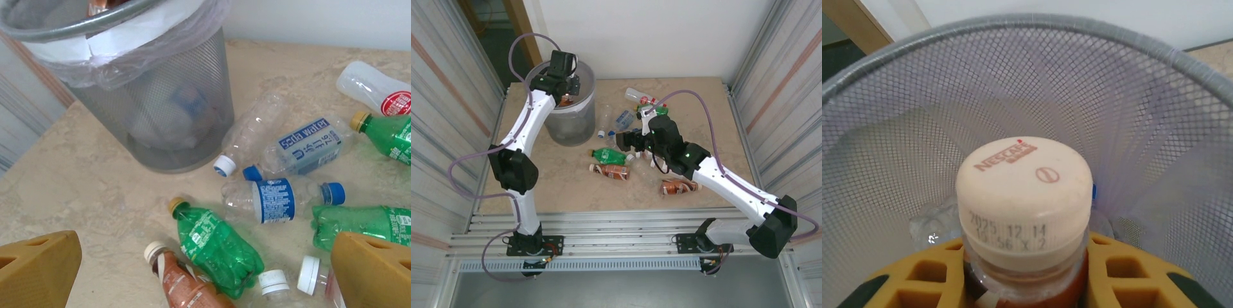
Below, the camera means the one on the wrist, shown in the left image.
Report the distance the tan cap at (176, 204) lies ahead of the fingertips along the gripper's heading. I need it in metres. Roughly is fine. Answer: Approximately 0.23 metres
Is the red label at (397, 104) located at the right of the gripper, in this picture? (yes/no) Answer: Yes
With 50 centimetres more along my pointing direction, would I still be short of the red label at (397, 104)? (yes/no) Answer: No
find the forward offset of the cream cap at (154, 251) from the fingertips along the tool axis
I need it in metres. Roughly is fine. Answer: Approximately 0.17 metres
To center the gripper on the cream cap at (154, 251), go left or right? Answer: Left
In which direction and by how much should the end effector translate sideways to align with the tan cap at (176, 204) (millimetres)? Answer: 45 millimetres left
